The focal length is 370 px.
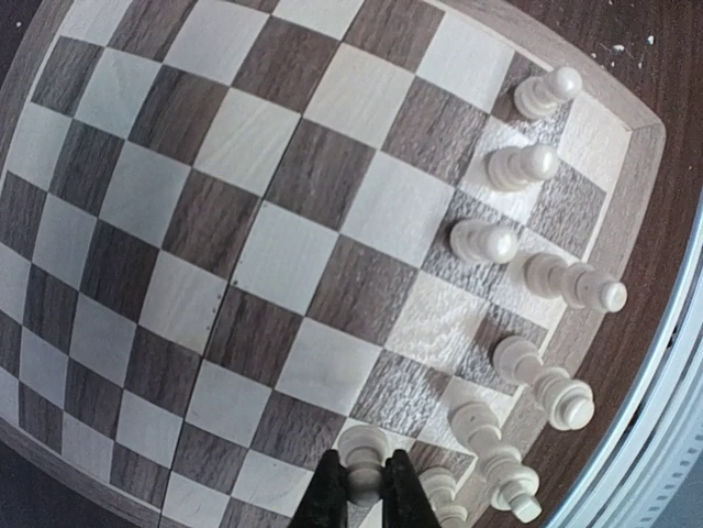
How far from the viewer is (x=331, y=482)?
0.074m

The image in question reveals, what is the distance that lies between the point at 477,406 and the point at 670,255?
0.478 feet

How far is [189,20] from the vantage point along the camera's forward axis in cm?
10.3

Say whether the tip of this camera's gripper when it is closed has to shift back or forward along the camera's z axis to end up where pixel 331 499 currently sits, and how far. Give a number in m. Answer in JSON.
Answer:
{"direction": "back", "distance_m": 0.025}

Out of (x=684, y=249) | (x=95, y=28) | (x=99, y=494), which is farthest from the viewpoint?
(x=684, y=249)

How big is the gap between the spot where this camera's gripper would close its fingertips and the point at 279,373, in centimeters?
4.9

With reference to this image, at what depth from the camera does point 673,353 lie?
0.550 feet

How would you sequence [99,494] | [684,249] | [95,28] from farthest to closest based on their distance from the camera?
[684,249], [99,494], [95,28]

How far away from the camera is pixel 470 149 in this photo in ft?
0.392

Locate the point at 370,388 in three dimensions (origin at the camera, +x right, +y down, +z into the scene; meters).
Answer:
(0.003, 0.042, 0.131)

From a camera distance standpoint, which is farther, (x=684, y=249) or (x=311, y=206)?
(x=684, y=249)

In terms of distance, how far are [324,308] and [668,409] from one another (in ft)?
0.762

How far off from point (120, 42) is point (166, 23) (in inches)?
0.80

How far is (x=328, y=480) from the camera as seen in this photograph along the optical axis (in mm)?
75

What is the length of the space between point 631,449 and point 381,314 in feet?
0.655

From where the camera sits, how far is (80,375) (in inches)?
4.79

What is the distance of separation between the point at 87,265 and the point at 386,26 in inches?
5.55

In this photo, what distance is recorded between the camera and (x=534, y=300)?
13.0cm

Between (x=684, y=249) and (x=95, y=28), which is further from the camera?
(x=684, y=249)

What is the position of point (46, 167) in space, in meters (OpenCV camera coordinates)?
(-0.126, -0.043, 0.106)

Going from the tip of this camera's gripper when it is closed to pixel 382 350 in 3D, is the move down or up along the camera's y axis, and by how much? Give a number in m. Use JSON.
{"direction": "up", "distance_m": 0.026}

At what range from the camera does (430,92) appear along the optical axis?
11.6 centimetres

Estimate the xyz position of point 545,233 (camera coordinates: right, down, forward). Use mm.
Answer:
(69, -15, 126)

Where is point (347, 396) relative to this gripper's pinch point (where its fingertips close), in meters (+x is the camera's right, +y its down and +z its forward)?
(-0.006, -0.008, 0.038)

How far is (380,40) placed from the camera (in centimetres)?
11.1

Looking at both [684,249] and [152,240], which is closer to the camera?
[152,240]

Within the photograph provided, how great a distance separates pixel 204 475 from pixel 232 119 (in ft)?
0.465
